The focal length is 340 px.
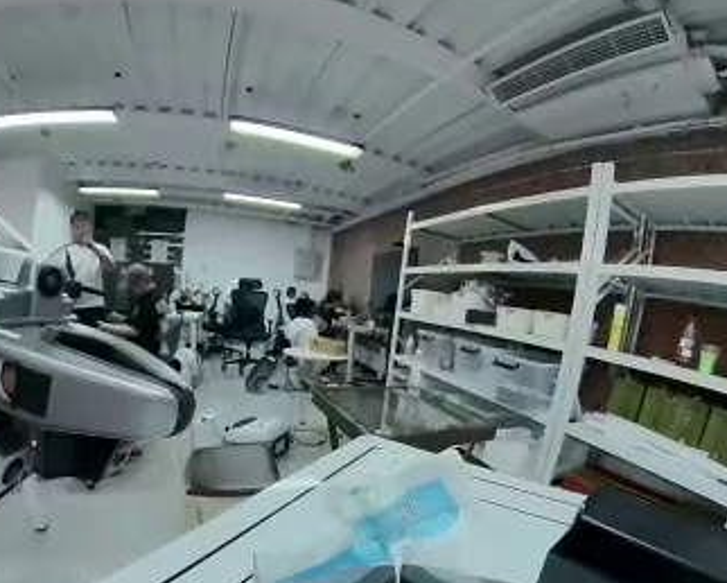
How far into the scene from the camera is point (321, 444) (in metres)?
2.393

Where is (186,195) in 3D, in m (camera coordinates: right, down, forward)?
(-3.144, -1.823, 6.032)

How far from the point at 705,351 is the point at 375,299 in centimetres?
385.6

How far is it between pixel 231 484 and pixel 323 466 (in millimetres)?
739

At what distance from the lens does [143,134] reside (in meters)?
4.019

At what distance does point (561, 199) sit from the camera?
6.275 feet

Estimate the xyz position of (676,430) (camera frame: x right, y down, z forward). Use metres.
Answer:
(1.572, 0.593, 1.198)

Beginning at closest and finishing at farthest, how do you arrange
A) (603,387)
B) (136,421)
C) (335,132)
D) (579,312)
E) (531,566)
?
(136,421) → (531,566) → (579,312) → (603,387) → (335,132)

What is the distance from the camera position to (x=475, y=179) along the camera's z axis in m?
3.770

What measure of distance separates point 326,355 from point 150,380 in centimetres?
234.7

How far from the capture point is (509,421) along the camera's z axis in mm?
2062

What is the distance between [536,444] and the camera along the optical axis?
1.770 m

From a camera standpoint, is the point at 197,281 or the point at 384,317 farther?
the point at 197,281

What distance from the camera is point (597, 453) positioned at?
1.820 metres

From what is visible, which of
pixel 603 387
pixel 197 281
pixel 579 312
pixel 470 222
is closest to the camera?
pixel 579 312

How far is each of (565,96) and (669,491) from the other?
2575 millimetres

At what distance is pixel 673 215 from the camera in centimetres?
160.0

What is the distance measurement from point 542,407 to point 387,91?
2.904m

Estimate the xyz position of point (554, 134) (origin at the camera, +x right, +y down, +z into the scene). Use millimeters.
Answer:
(1450, -1324, 2499)

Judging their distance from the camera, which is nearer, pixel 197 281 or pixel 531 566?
pixel 531 566

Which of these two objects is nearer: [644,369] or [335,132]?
[644,369]

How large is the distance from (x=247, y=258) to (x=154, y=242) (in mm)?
1808

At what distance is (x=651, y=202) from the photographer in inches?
60.43
